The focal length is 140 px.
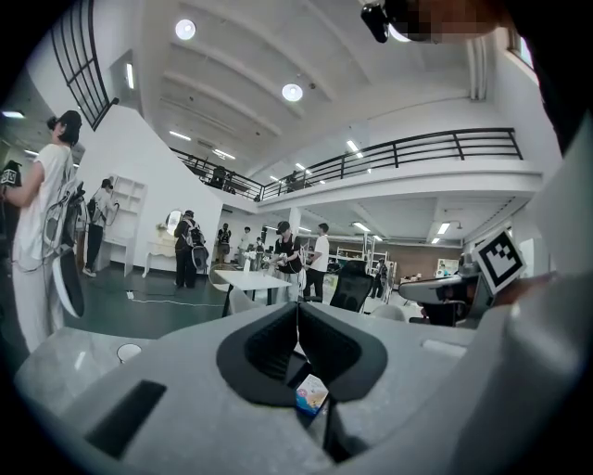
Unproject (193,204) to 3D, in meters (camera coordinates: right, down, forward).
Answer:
(-2.592, -0.729, 2.977)

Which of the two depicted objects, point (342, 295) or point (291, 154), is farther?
point (291, 154)

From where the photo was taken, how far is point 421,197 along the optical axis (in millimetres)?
1963

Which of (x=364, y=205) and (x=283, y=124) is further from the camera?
(x=283, y=124)

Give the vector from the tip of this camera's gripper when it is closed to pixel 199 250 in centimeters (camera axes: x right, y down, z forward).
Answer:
(-207.4, 31.4, 249.1)

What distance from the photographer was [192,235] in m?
2.456

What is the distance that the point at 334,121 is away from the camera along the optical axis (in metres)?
3.980

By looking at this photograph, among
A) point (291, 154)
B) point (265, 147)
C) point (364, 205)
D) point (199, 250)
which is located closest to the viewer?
point (199, 250)

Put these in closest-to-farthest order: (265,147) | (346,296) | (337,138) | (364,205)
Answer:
(346,296)
(364,205)
(337,138)
(265,147)

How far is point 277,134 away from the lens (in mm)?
5879

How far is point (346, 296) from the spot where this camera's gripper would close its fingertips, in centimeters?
163.1

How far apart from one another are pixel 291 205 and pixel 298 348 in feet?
13.223

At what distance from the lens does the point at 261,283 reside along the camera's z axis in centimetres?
145.8

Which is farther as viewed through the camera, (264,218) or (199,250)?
(264,218)

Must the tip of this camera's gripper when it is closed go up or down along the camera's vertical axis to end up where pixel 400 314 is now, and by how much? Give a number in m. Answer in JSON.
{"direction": "down", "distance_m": 0.632}

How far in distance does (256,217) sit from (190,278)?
434.6 cm

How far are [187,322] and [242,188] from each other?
540.7 centimetres

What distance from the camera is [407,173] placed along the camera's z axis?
192.4 cm

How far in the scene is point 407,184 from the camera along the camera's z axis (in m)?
1.995

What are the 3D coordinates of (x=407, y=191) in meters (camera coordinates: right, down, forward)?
(1.907, -0.730, 1.990)

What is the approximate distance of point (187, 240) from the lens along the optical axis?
2375 mm

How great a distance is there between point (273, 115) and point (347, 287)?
21.952 ft

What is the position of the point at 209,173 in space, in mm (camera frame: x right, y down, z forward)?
(-3334, -2291, 4594)

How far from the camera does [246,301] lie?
42.81 inches

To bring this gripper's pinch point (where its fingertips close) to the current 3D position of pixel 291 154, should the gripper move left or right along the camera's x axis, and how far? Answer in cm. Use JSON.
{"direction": "left", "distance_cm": 25.6}

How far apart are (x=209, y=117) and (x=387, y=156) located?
7075 mm

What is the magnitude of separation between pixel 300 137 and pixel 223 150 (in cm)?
458.7
